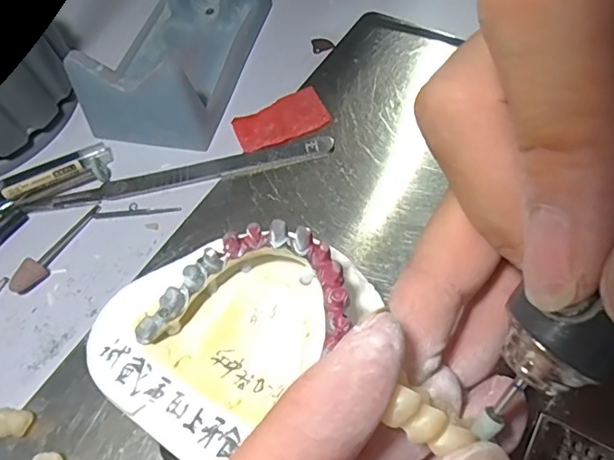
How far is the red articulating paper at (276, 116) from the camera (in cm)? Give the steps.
Edges: (237, 140), (323, 104)
True size ~ 4.4 cm
Apparent size = sqrt((323 - 237)**2 + (140 - 104)**2) = 93 px
Focal length ~ 510 px
Distance from the camera = focal length * true size / apparent size = 510 * 4.4 / 93 = 24.1 cm
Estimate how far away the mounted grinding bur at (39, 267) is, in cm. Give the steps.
Edges: (8, 284), (94, 216)
True size ~ 4.5 cm
Apparent size = sqrt((94 - 8)**2 + (284 - 216)**2) = 110 px
Distance from the camera = focal length * true size / apparent size = 510 * 4.5 / 110 = 20.9 cm
